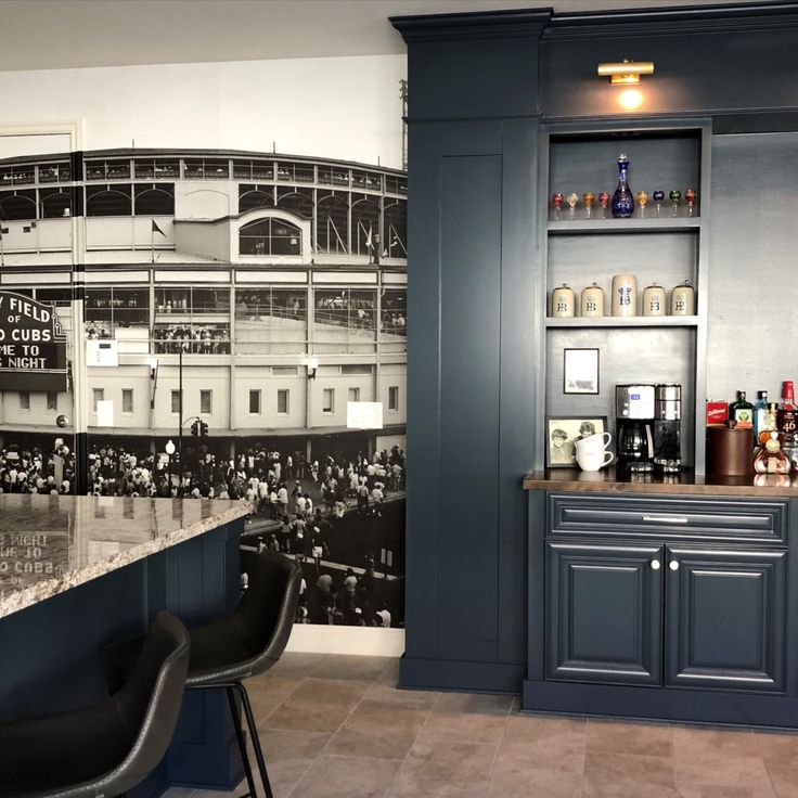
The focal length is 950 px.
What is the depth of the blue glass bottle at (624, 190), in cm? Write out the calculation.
Edge pixels: (623, 154), (623, 218)
Real span ≈ 28.0 cm
Span in pixels = 218 - 154 = 64 px
Depth = focal length * real span / span in pixels = 950 * 28.0 / 64 = 415.6 cm
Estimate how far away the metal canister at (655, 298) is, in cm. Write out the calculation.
Edge pixels: (654, 284), (654, 316)
Real span ≈ 14.2 cm
Span in pixels = 316 - 284 = 32 px
Depth = focal length * real span / span in pixels = 950 * 14.2 / 32 = 421.6 cm
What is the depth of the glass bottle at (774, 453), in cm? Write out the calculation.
Edge pixels: (772, 431), (772, 474)
Real span ≈ 18.5 cm
Span in pixels = 474 - 431 = 43 px
Depth = focal length * real span / span in pixels = 950 * 18.5 / 43 = 408.7 cm
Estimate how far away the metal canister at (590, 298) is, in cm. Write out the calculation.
Edge pixels: (593, 283), (592, 317)
Real span ≈ 14.8 cm
Span in pixels = sqrt((593 - 592)^2 + (317 - 283)^2) = 34 px
Depth = focal length * real span / span in pixels = 950 * 14.8 / 34 = 413.5 cm
